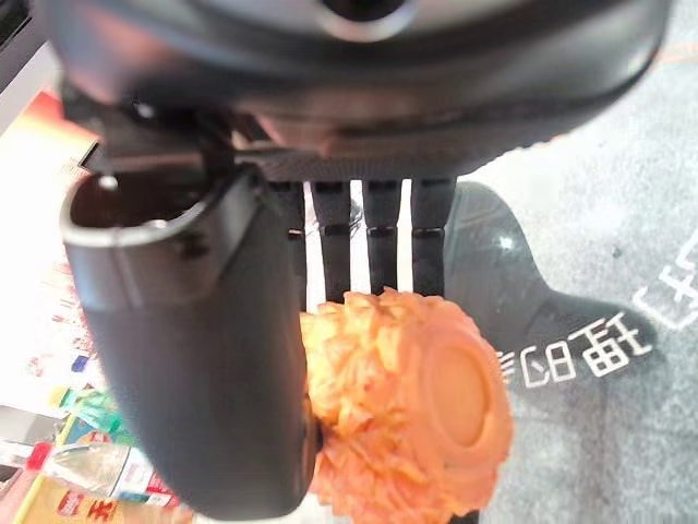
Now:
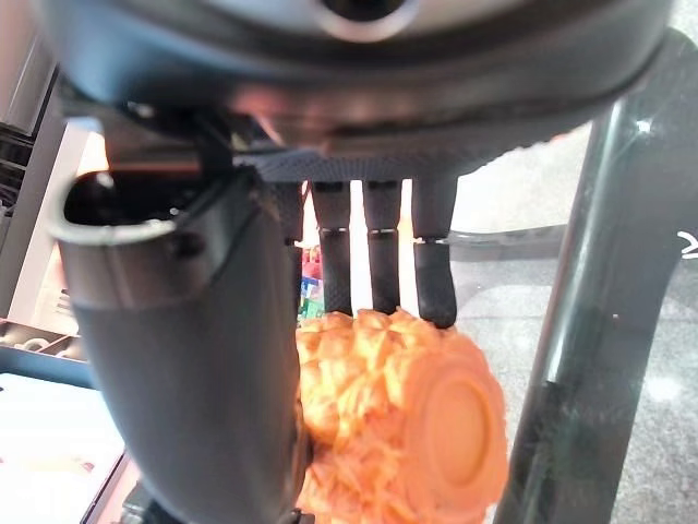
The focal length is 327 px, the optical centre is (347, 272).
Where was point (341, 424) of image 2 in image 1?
moved
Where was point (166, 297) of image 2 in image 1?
on the gripper
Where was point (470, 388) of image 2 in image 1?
moved
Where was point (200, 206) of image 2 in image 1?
on the gripper
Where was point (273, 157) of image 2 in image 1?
on the gripper
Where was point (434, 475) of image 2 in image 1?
moved
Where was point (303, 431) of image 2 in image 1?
moved
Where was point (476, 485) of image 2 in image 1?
moved
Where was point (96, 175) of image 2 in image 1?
on the gripper
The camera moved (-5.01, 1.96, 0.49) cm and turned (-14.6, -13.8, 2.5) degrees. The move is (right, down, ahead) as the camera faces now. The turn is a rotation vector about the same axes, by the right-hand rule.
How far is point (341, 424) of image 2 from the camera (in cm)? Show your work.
In image 1: it moved, so can't triangulate
Depth ≈ 8.6 cm
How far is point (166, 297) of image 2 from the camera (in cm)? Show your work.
In image 1: it moves with the camera, so can't triangulate
Depth ≈ 4.5 cm
